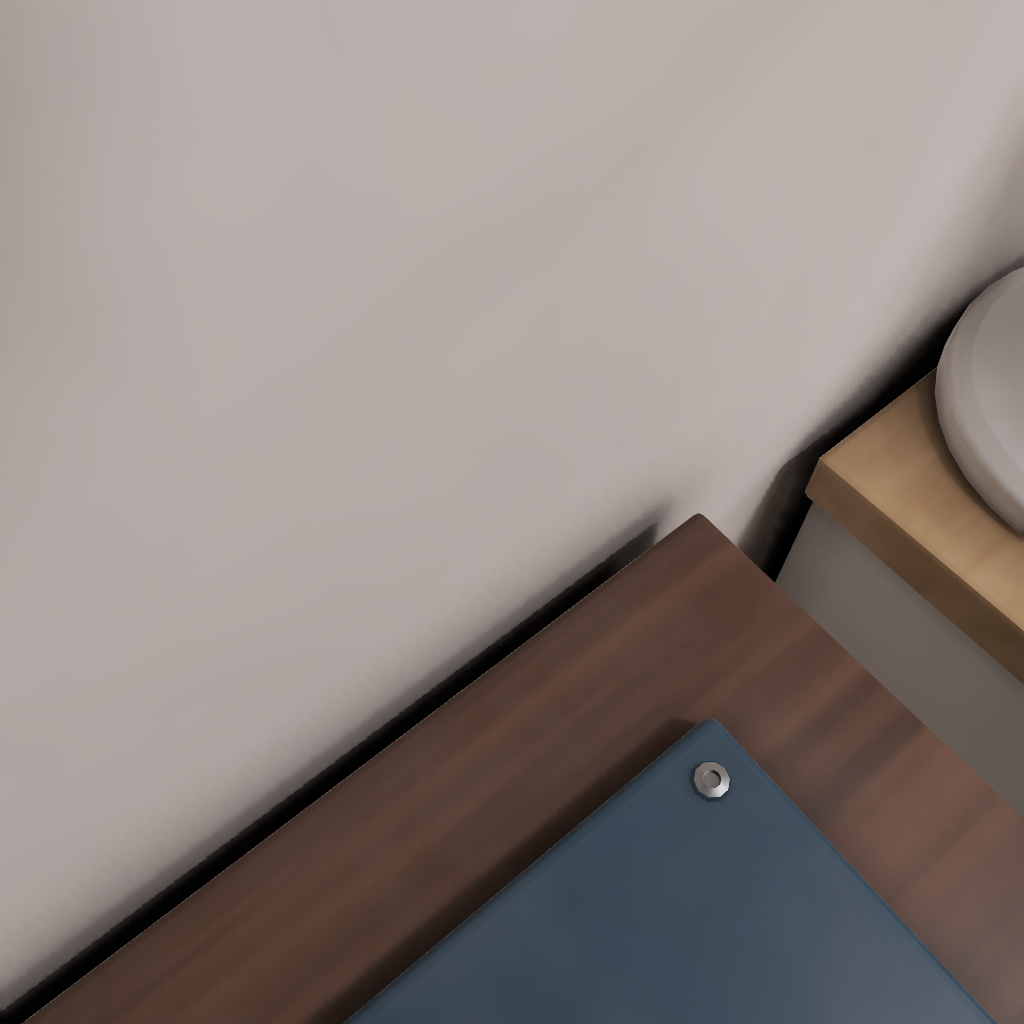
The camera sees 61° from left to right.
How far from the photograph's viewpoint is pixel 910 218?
0.927 feet

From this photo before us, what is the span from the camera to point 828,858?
0.238 meters

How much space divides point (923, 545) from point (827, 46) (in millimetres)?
215

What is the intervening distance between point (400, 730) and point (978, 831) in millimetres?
186

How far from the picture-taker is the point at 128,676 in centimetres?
18.4

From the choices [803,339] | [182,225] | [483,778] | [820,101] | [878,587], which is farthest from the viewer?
[878,587]

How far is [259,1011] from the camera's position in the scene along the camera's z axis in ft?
0.790

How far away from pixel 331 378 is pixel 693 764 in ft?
0.526

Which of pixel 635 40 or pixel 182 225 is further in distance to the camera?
pixel 635 40

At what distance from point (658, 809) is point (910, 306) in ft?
0.740

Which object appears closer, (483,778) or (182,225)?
(182,225)

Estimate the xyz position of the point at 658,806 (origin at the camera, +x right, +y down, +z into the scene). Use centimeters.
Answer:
(4.2, 8.4, 24.8)

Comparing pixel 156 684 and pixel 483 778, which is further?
pixel 483 778

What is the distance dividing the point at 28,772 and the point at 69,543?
2.72 inches

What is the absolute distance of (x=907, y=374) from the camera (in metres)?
0.413

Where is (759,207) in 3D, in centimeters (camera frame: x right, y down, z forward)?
(6.2, -7.6, 21.6)

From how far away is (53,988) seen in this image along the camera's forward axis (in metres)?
0.274

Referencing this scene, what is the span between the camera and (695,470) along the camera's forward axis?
0.319 metres

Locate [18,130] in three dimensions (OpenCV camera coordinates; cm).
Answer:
(-5.6, -4.3, 9.9)

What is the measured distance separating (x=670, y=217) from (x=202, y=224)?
0.110m

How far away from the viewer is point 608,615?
0.293 meters

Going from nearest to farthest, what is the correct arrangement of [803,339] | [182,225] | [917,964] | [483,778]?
[182,225] < [917,964] < [483,778] < [803,339]

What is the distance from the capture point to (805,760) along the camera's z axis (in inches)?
10.45
